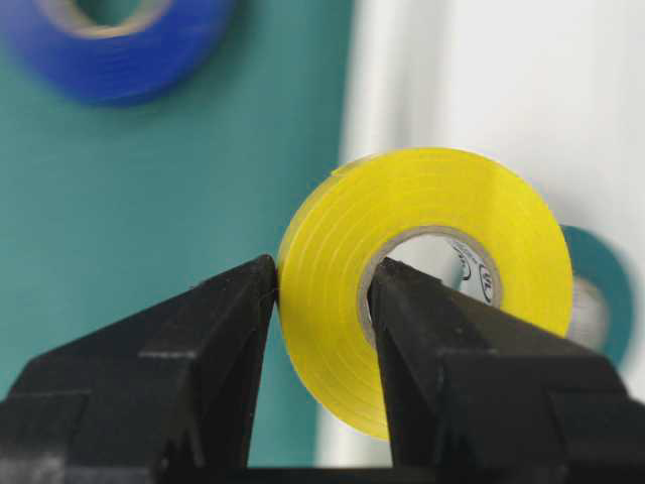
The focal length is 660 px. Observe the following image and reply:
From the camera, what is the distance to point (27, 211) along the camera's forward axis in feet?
0.729

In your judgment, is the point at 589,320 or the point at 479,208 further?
the point at 589,320

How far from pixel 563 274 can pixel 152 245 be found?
0.139 m

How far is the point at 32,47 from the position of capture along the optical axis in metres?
0.202

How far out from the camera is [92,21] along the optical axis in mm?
222

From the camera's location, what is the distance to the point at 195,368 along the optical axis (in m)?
0.091

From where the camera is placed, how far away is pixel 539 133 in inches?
9.84

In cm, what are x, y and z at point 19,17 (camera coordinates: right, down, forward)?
(-9.2, -7.2, 20.1)

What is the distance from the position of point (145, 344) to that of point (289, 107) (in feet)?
0.515

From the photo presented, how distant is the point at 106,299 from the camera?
0.749ft

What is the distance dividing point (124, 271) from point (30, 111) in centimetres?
6.2

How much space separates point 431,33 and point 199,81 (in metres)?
0.086

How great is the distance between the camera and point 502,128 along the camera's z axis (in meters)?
0.247

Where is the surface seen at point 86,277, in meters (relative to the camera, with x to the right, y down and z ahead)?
(-0.080, 0.009, 0.227)

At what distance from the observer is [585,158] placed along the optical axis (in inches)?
9.99

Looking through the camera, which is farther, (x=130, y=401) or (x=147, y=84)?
(x=147, y=84)

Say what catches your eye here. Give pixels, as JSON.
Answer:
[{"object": "yellow tape", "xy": [423, 263]}]

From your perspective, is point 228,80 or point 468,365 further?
point 228,80
